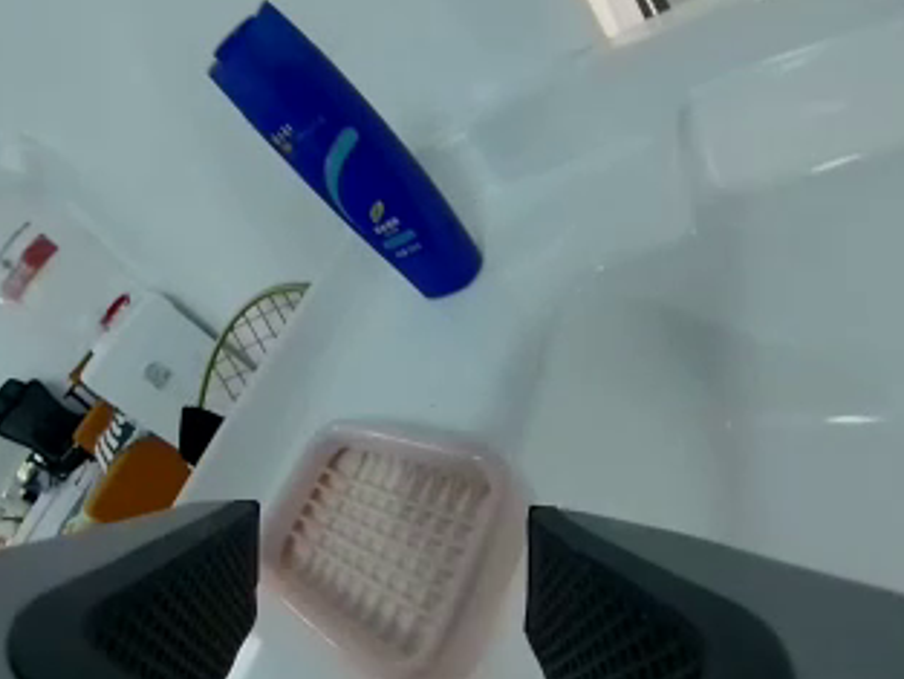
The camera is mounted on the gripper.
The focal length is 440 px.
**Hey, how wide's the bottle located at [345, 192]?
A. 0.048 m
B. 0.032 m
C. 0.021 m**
A.

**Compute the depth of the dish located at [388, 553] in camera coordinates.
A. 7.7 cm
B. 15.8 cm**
B.

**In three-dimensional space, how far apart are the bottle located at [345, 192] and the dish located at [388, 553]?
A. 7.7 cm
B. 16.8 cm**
B.

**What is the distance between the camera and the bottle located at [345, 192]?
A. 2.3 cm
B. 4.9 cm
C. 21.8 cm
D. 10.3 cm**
C.

